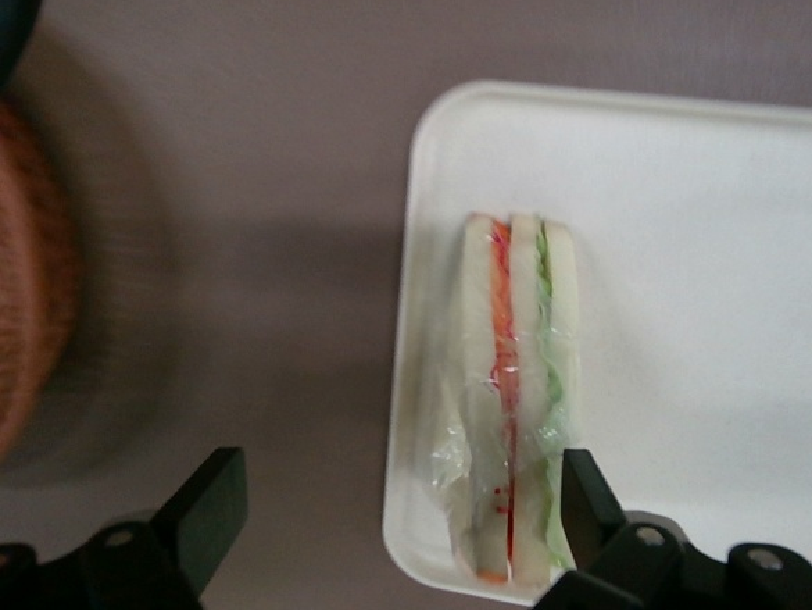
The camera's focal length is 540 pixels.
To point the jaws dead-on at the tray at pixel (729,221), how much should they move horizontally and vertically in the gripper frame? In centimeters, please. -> The gripper should go 14.0 cm right and 6.6 cm up.
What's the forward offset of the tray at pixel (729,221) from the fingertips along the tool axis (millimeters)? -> The tray at pixel (729,221) is 90 mm ahead.
